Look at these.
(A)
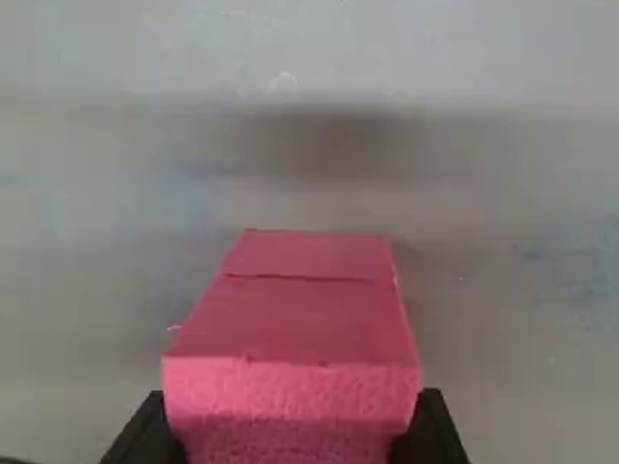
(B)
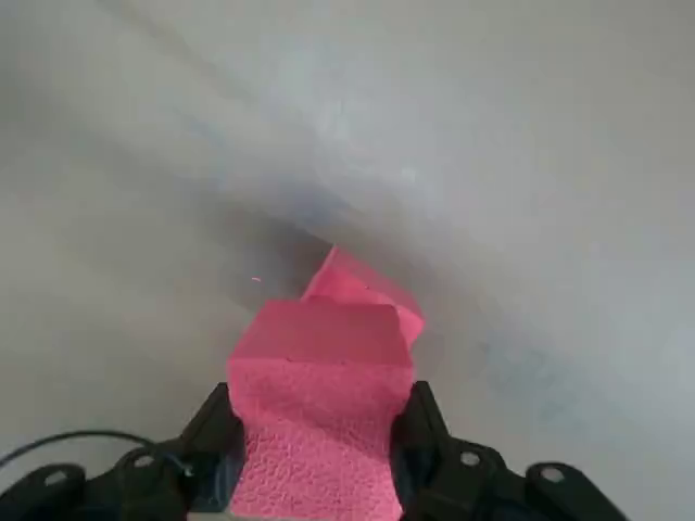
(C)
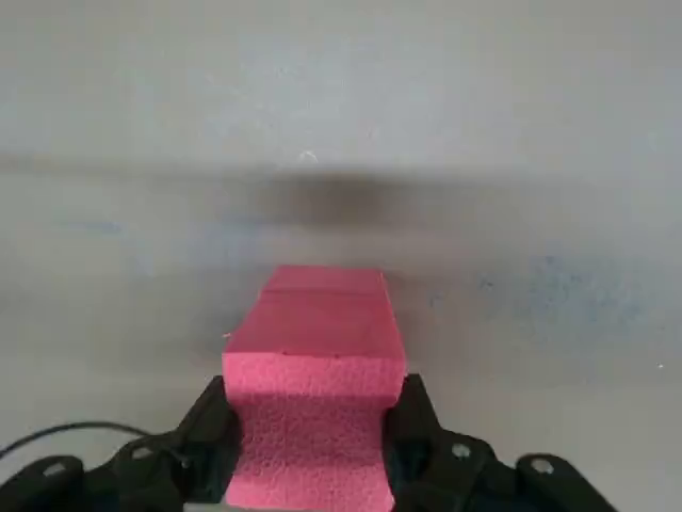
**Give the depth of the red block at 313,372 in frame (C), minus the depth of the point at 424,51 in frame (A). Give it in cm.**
-10.9

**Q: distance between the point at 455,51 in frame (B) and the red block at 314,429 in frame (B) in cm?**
23.1

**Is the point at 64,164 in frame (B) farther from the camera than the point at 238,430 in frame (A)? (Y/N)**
Y.

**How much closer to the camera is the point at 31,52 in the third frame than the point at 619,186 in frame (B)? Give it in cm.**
4.9

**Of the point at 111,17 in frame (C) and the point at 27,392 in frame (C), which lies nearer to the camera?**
point at 111,17 in frame (C)

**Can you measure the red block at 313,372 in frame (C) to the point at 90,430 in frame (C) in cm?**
23.9

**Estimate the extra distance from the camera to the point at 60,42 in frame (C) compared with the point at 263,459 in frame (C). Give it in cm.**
9.1

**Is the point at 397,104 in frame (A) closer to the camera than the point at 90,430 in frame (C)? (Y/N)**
Y.

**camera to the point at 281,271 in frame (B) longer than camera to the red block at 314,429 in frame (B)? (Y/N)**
Y.

